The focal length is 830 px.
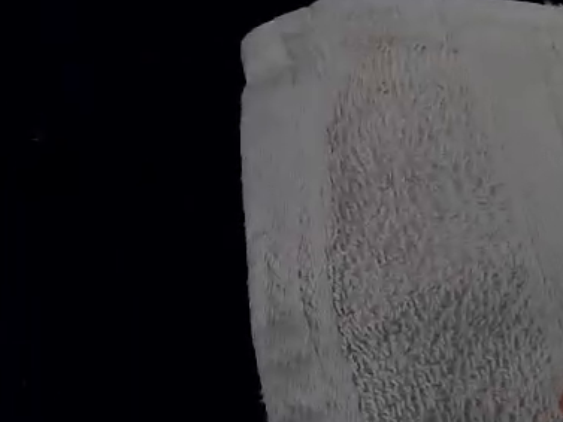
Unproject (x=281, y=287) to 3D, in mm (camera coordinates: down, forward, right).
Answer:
(16, 168, 0)

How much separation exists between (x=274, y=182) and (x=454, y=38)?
0.197ft

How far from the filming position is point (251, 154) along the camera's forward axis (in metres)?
0.179

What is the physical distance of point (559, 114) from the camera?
7.47 inches

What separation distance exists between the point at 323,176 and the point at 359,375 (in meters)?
0.044

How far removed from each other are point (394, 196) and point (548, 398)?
5.6cm

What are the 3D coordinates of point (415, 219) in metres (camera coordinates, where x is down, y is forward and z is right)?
(0.002, 0.177, 0.029)

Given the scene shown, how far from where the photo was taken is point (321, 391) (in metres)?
0.161

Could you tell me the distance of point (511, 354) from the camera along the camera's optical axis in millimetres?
167

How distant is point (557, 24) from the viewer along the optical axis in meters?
0.198

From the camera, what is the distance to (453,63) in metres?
0.192

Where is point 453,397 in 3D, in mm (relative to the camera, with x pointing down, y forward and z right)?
(38, 163, 35)

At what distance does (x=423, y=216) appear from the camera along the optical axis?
0.583 feet

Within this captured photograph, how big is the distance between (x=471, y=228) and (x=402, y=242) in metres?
0.016

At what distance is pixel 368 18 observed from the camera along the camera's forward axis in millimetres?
194

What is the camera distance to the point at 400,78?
0.622 ft

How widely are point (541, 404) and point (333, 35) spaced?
98 mm

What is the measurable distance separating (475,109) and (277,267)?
6.2 cm
